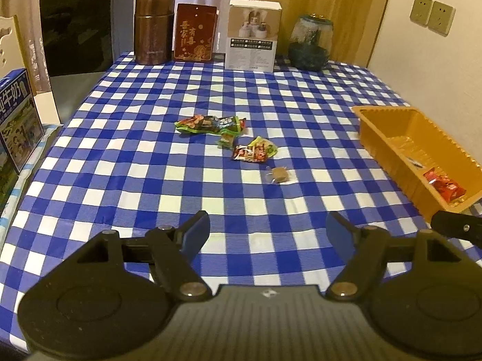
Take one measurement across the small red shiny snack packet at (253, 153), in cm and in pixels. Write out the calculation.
Real size ≈ 5.0 cm
Edges: (233, 153), (266, 153)
Size in the image = 266 - 233 = 33 px
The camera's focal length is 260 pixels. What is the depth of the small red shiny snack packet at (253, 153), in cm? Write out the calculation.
Depth = focal length · real size / size in the image = 260 · 5.0 / 33 = 39.4 cm
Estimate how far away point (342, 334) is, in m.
0.044
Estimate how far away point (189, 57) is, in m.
0.641
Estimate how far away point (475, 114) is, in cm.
45.4
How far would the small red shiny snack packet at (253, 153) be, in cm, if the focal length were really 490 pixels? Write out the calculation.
Depth = focal length · real size / size in the image = 490 · 5.0 / 33 = 74.2 cm
